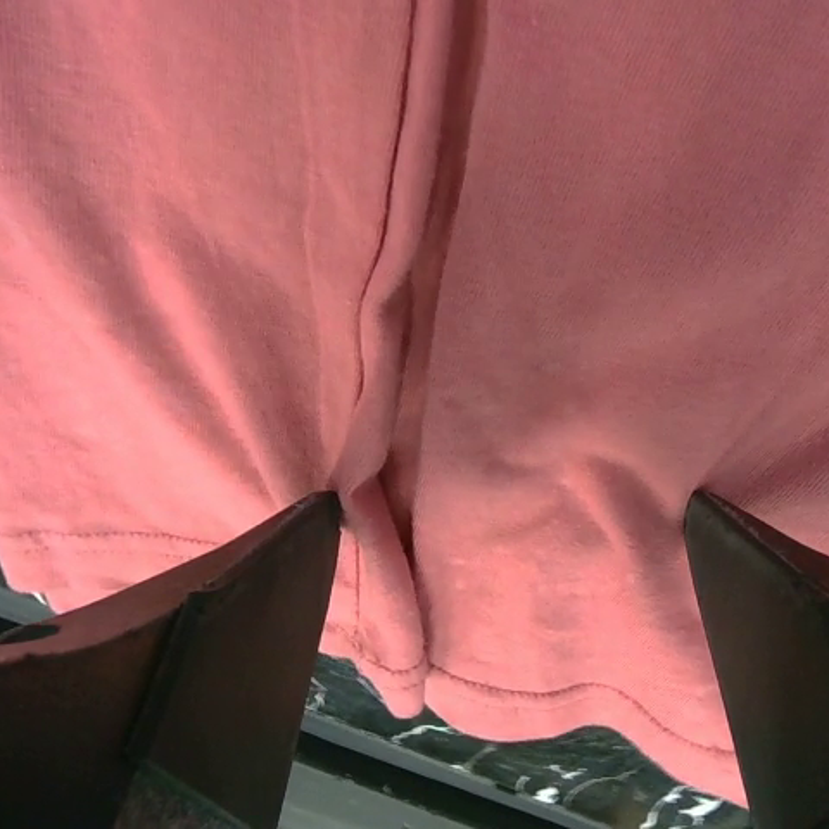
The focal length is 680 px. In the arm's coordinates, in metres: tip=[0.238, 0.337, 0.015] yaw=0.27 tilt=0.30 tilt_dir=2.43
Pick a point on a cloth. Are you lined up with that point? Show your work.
Cloth: pixel (520, 272)
Spot straight below the gripper: (510, 510)
Gap right in the image ≈ 0.003 m
Gap up in the image ≈ 0.055 m
Image right, in the arm's axes = (cos(yaw), sin(yaw)) = (cos(0.27), sin(0.27)) = (0.964, 0.267)
Image up, in the arm's axes = (-sin(yaw), cos(yaw)) = (-0.267, 0.964)
Move = gap right × image right + gap up × image up = 0.003 × (0.964, 0.267) + 0.055 × (-0.267, 0.964) = (-0.012, 0.054) m
New position = tip + move = (0.238, 0.337) + (-0.012, 0.054) = (0.226, 0.391) m
Length of the move = √((-0.012)² + 0.054²) = 0.055 m
Lined up (within 0.02 m)? 0.055 ≥ 0.02, so no
